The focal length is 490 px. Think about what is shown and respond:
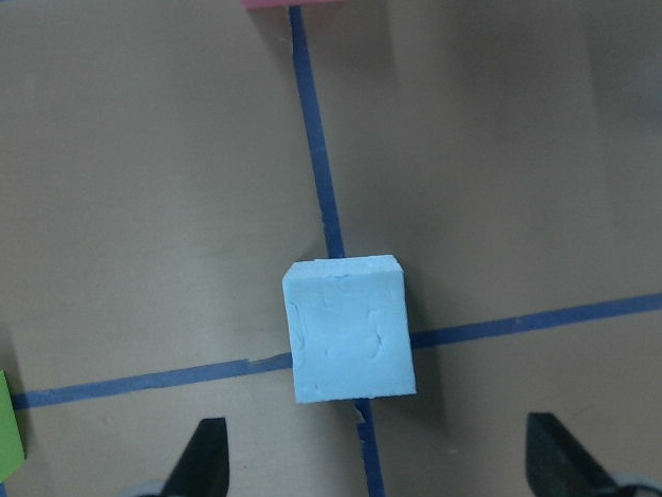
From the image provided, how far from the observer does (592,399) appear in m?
0.30

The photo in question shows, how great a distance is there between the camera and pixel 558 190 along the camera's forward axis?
28.3cm

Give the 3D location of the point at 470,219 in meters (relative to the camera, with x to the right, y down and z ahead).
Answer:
(0.081, -0.017, 0.286)

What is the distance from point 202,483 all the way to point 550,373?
24.2cm

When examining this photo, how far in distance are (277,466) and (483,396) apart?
136 mm

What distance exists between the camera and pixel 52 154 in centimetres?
28.7

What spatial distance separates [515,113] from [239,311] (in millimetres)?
198

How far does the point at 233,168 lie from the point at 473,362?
0.604 ft

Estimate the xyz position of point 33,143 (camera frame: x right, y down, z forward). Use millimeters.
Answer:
(-173, -61, 287)

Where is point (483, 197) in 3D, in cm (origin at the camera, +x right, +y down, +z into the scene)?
(8.9, -3.0, 28.4)

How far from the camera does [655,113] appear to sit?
27.6 centimetres

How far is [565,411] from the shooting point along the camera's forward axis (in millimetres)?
299

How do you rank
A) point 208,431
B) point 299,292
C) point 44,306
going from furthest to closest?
point 44,306
point 299,292
point 208,431

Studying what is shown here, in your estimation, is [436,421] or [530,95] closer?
[530,95]

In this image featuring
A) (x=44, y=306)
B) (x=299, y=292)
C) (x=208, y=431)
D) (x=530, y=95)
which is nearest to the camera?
(x=208, y=431)

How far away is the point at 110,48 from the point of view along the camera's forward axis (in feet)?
0.92

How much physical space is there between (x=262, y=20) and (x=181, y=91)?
0.200ft

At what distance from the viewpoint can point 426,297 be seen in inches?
11.50

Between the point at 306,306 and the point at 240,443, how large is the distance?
12.6cm

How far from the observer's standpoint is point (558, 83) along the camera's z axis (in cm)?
27.6

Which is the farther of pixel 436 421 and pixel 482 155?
pixel 436 421

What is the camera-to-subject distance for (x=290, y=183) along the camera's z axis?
28.6 centimetres

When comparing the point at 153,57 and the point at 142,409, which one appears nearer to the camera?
the point at 153,57
